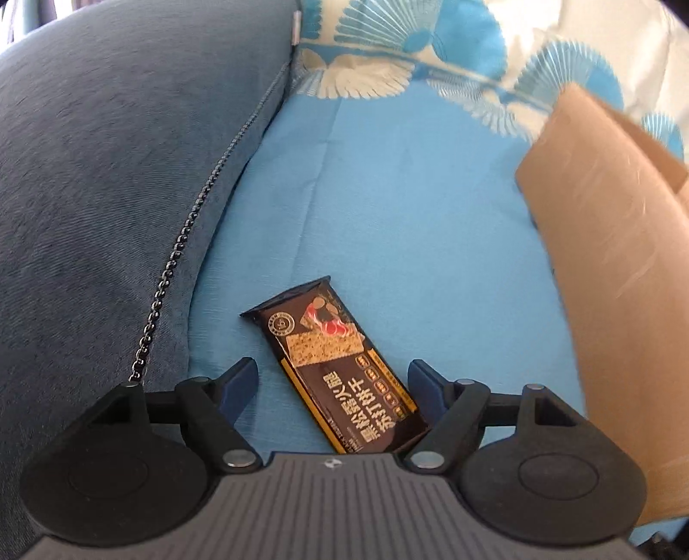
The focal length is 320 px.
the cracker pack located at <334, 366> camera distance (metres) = 0.147
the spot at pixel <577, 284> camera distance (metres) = 0.195
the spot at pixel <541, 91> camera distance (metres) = 0.381
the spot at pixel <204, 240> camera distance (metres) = 0.190
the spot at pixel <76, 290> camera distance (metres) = 0.079
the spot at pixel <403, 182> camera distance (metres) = 0.257
